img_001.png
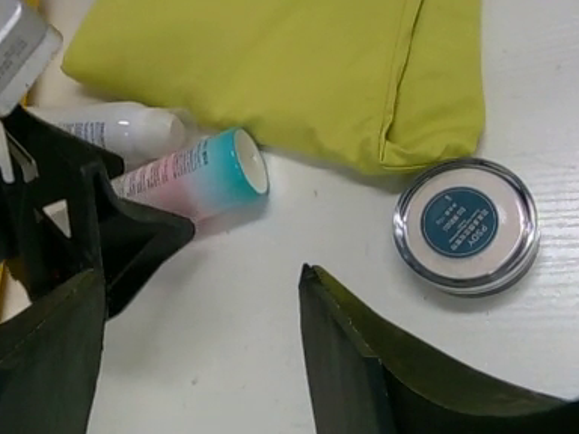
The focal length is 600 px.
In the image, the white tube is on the left.
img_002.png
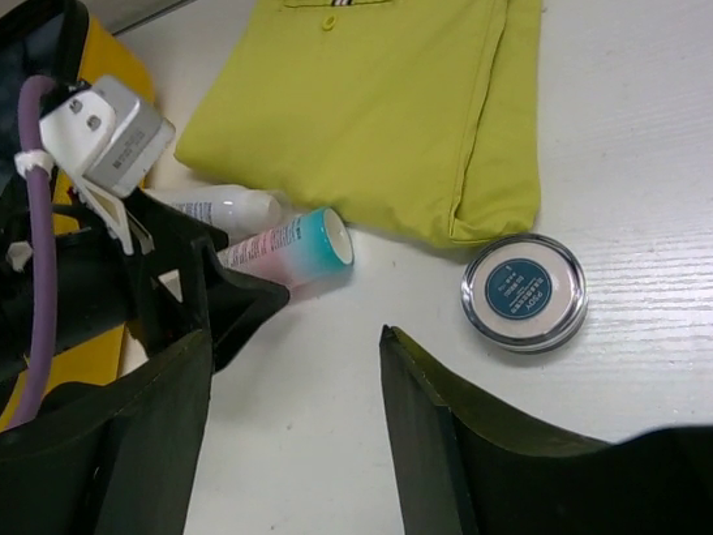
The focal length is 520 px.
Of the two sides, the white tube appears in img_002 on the left.
